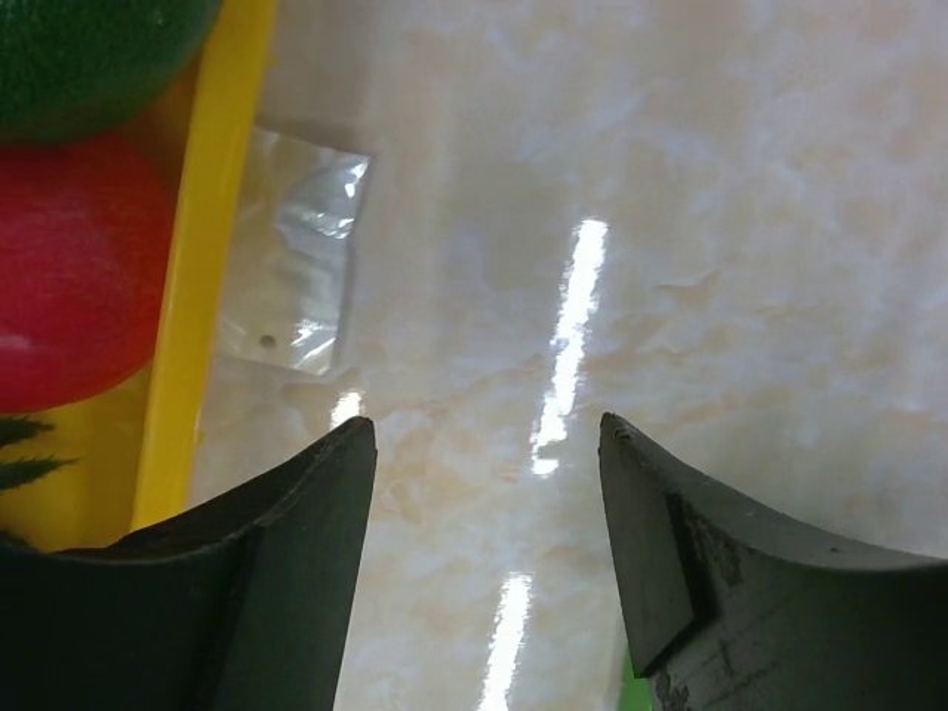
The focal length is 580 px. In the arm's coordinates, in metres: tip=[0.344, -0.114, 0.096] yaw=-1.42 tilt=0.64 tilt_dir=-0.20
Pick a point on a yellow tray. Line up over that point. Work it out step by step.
Yellow tray: at (129, 436)
Where the gripper would land: (437, 353)
Gap right in the picture ~ -0.112 m
Gap up in the picture ~ -0.022 m
Picture right, in the arm's axes = (cos(yaw), sin(yaw)) = (cos(-1.42), sin(-1.42)) = (0.150, -0.989)
Picture up, in the arm's axes = (-sin(yaw), cos(yaw)) = (0.989, 0.150)
Move = gap right * picture right + gap up * picture up = -0.112 * (0.150, -0.989) + (-0.022) * (0.989, 0.150) = (-0.039, 0.107) m
New position = tip + move = (0.344, -0.114) + (-0.039, 0.107) = (0.305, -0.007) m
Distance to move = sqrt((-0.039)**2 + 0.107**2) = 0.114 m
Lined up before the move (within 0.02 m)? 0.114 >= 0.02, so no
